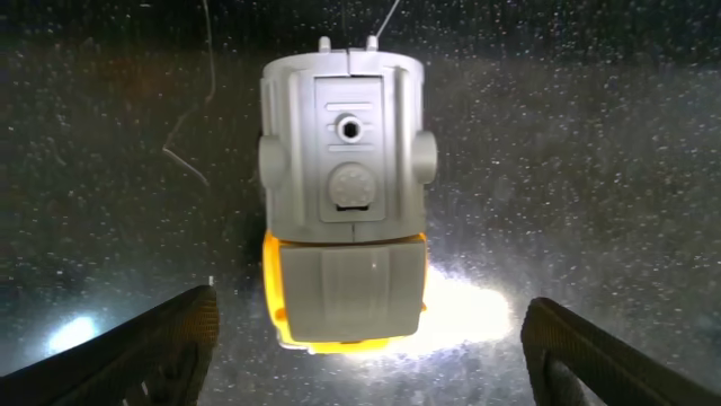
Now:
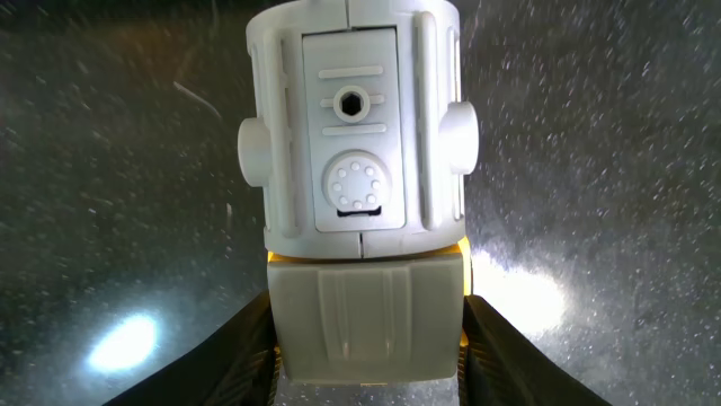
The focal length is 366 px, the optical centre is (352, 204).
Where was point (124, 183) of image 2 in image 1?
[98, 244]
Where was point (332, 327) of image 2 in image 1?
moved
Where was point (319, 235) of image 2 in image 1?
moved
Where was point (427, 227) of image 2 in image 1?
moved
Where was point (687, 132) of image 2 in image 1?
[647, 237]
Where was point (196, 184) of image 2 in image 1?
[177, 252]
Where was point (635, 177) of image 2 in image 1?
[600, 274]
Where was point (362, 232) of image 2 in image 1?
moved
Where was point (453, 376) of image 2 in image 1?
on the gripper
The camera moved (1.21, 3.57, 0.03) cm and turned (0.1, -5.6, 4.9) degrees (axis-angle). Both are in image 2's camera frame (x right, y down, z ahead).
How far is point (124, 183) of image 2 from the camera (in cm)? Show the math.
Match in image 1: (98, 244)
Lens distortion: small
Without the rotation = (98, 244) rotated by (-0.1, 5.6, -4.9) degrees = (152, 261)
Parallax in y = 261 − 183 = 78 px
Pixels from centre = 261 − 204 = 57 px
Depth = (focal length × move down − pixels from centre × move ahead) / parallax = (366 × 3.57 − 57 × 0.03) / 78 = (1306.62 − 1.71) / 78 = 1304.91 / 78 = 16.7 cm
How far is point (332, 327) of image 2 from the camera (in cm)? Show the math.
Match in image 1: it moved, so can't triangulate
Depth ≈ 7.6 cm
